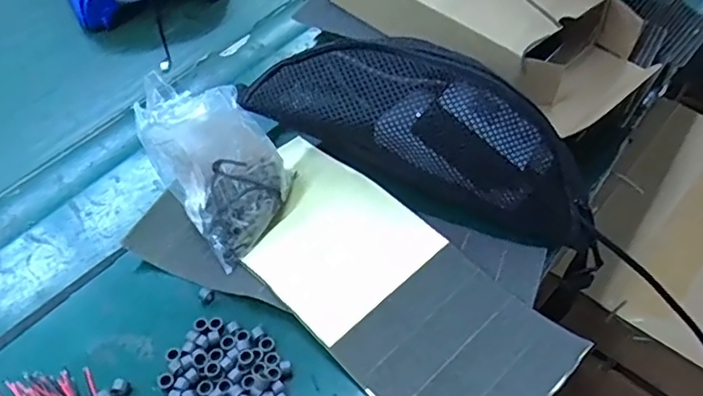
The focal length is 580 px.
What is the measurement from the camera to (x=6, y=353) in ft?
1.286

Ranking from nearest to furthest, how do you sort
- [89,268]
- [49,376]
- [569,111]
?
[49,376]
[89,268]
[569,111]

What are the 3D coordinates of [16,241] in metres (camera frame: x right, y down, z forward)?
(-0.262, 0.034, 0.453)

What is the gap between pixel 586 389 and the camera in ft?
2.403

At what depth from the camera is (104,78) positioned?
0.585 m

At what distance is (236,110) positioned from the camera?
403 millimetres

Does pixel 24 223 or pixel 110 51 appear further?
pixel 110 51

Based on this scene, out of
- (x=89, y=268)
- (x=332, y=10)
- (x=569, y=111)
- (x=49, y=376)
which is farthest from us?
(x=332, y=10)

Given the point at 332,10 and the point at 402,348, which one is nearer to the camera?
the point at 402,348

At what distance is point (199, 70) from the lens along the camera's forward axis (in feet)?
1.923

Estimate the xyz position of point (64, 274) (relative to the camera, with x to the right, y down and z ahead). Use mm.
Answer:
(-214, 57, 433)

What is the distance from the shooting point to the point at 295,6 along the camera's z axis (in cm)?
61.8

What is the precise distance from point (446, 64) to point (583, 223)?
15.5cm

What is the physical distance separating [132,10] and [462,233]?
46.1cm

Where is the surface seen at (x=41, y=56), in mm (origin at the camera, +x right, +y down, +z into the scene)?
(-324, -148, 607)

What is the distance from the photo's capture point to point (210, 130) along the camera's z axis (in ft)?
1.344

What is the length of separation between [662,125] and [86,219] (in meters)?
0.746

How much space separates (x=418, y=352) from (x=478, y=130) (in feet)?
0.524

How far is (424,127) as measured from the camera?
1.413 feet

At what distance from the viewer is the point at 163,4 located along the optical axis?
65.7 cm

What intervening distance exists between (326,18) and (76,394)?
413mm

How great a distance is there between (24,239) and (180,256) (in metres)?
0.127

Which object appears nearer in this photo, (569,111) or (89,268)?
(89,268)
